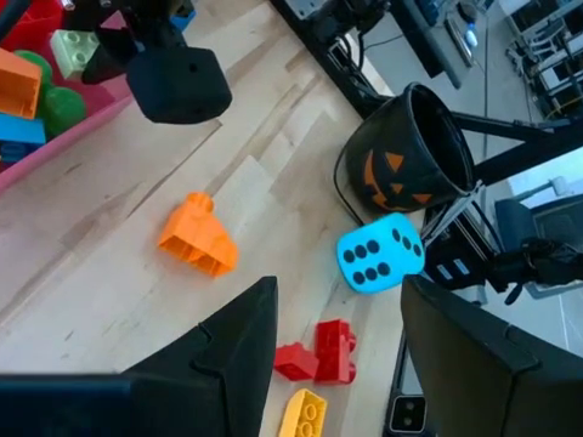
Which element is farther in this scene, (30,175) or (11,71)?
(30,175)

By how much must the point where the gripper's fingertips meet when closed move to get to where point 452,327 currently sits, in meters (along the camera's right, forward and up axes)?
(0.016, -0.034, -0.001)

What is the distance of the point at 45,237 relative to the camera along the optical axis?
0.940ft

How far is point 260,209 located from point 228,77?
17.4 centimetres

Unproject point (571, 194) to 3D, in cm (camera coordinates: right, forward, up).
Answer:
(176.8, 239.0, 15.0)

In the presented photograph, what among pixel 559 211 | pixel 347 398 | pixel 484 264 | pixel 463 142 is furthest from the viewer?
pixel 559 211

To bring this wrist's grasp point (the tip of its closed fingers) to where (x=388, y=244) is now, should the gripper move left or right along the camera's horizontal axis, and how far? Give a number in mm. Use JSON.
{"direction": "right", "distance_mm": 97}

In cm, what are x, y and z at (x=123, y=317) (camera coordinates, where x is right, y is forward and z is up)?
(-12.7, 30.2, -7.5)

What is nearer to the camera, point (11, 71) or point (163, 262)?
point (11, 71)

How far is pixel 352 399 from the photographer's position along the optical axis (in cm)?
42.9

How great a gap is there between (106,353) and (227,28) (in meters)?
0.421

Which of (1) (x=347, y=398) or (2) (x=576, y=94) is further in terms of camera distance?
(2) (x=576, y=94)

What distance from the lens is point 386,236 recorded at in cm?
45.4

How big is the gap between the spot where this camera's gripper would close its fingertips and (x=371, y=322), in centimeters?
41.7

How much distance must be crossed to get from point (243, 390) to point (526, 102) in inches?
231.71

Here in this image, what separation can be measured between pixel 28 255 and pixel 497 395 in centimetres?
30.2

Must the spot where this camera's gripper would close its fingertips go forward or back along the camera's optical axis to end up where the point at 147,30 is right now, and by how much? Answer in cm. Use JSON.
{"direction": "forward", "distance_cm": 14.8}

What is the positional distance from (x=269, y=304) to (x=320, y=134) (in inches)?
20.18

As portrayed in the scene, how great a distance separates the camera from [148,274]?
0.327 m

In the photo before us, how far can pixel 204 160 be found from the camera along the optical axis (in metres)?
0.412

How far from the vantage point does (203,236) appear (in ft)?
1.113

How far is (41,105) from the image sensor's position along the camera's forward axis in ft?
0.941

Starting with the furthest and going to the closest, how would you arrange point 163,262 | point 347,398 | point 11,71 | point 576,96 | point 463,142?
point 576,96 → point 463,142 → point 347,398 → point 163,262 → point 11,71

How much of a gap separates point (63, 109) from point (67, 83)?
0.065m

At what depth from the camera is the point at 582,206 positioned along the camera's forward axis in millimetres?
2376

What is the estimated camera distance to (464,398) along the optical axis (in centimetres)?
7.1

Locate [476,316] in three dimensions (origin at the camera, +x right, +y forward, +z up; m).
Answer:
(0.037, 0.077, -0.020)
